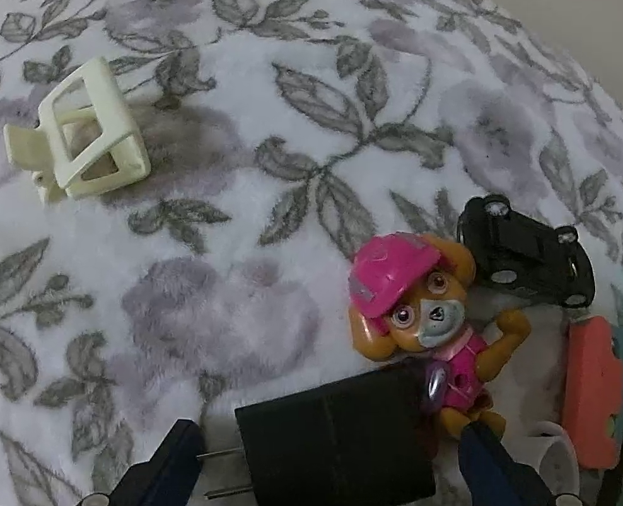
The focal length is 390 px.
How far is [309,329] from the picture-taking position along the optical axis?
130 millimetres

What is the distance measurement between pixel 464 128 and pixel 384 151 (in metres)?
0.053

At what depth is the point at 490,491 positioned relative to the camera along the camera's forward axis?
2.96 inches

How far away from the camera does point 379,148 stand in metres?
0.166

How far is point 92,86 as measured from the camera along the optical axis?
11.9cm

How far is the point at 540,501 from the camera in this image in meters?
0.061

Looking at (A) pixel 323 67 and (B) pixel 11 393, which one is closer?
(B) pixel 11 393

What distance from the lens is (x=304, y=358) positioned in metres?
0.126

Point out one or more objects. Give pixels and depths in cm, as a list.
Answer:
- black USB wall charger (336,447): 9.1 cm
- floral fleece blanket (77,300): 11.7 cm
- pink helmet (394,271): 10.7 cm

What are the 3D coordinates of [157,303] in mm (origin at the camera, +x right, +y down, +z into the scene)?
(-52, 16, 123)

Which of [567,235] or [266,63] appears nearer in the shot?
[567,235]

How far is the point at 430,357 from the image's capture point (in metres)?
0.112

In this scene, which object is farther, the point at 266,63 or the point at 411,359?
the point at 266,63

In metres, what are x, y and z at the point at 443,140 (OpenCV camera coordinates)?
(0.063, -0.057, 0.176)

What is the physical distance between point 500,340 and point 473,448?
0.135 feet

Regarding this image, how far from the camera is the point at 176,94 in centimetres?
15.7

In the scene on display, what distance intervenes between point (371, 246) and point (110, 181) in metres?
0.099

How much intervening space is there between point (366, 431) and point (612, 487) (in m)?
0.149
